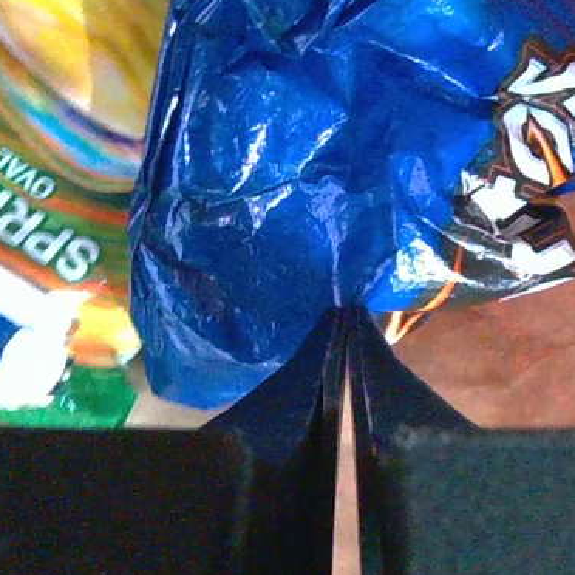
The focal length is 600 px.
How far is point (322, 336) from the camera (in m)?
0.122
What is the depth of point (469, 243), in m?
0.140
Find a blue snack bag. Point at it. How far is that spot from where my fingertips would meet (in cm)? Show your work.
Where the fingertips would meet: at (344, 320), depth ≈ 14.9 cm
Blue snack bag: at (381, 93), depth ≈ 13.6 cm
Forward = object depth - fingertip depth = 13.6 - 14.9 = -1.3 cm
Right of the fingertips ≈ 0.9 cm
Down from the fingertips ≈ -5.3 cm
Straight-line distance = sqrt(forward^2 + right^2 + down^2) = sqrt((-1.3)^2 + 0.9^2 + (-5.3)^2) = 5.5 cm
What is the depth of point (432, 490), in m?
0.033
